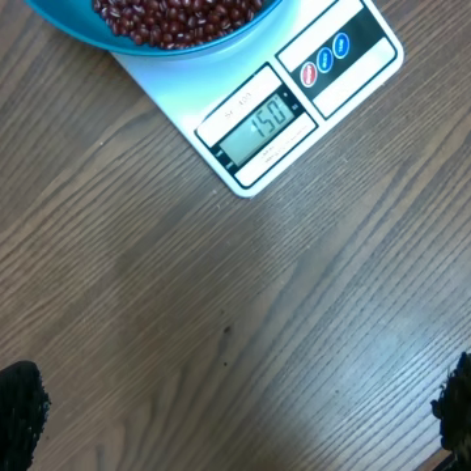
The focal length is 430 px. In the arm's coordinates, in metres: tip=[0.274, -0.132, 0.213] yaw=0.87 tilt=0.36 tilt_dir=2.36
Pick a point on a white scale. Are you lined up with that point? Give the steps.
White scale: pixel (258, 93)
Going straight down, the gripper lands at: (241, 252)
Offset right in the picture ≈ 0.010 m
Offset up in the picture ≈ 0.111 m
Picture right, in the arm's axes = (cos(yaw), sin(yaw)) = (cos(0.87), sin(0.87)) = (0.645, 0.764)
Picture up, in the arm's axes = (-sin(yaw), cos(yaw)) = (-0.764, 0.645)
Move = offset right × picture right + offset up × picture up = 0.010 × (0.645, 0.764) + 0.111 × (-0.764, 0.645) = (-0.078, 0.079) m
New position = tip + move = (0.274, -0.132) + (-0.078, 0.079) = (0.196, -0.053) m
Distance to move = √((-0.078)² + 0.079²) = 0.111 m
Lined up (within 0.02 m)? 0.111 ≥ 0.02, so no
